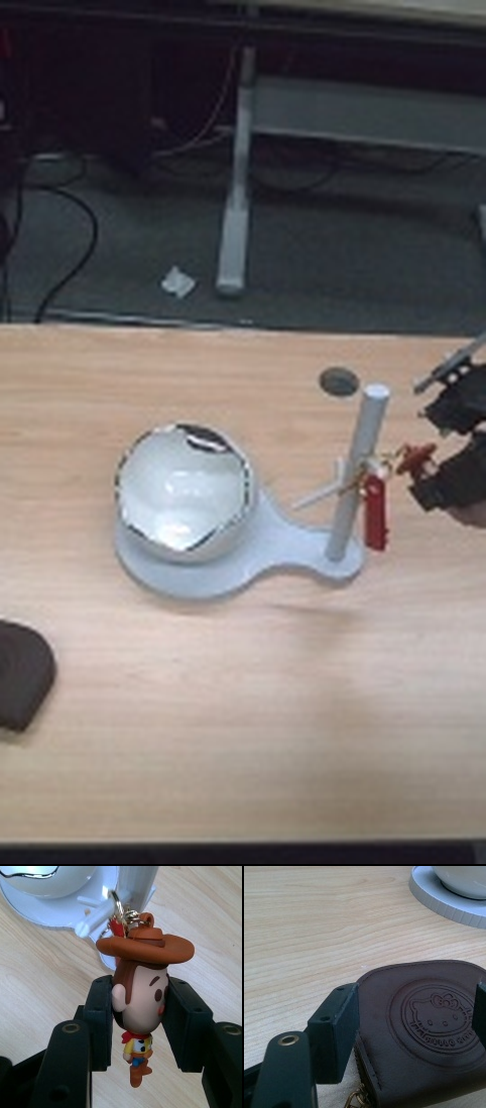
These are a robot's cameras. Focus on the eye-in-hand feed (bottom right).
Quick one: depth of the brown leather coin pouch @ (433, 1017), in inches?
4.9in
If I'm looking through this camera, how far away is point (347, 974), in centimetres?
17.8cm
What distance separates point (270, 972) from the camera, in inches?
6.9in
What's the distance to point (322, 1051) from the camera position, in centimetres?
7.3cm
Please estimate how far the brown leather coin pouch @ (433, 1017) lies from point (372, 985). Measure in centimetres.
4.2cm
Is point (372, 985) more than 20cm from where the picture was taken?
No
